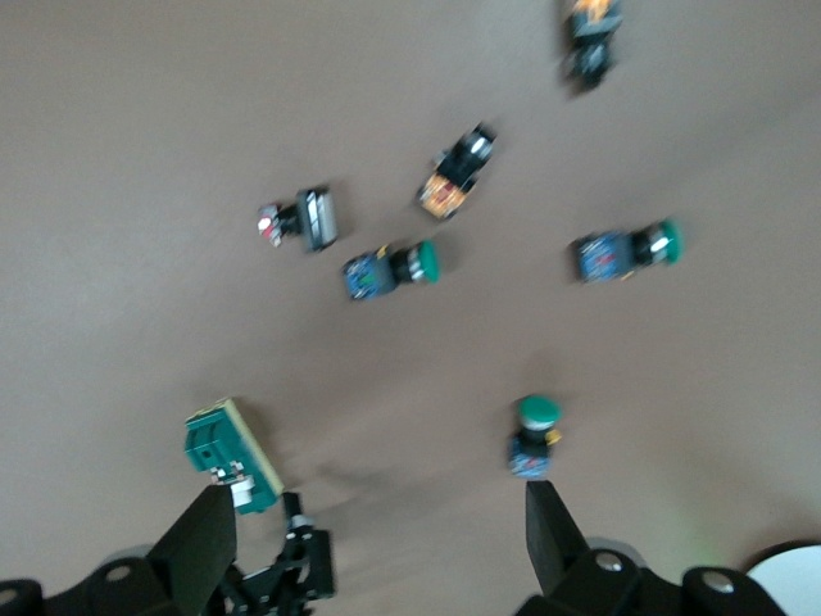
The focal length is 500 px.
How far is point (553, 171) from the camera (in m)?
0.414
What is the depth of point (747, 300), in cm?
44.2
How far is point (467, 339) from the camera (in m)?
0.470
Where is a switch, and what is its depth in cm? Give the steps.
Pixel: (231, 458)
Edges: (199, 411), (259, 511)
Size in pixels = sqrt((259 - 199)**2 + (511 - 411)**2) = 117 px
True size ~ 12.2 cm
Depth = focal length * true size / size in pixels = 500 * 12.2 / 117 = 52.1 cm
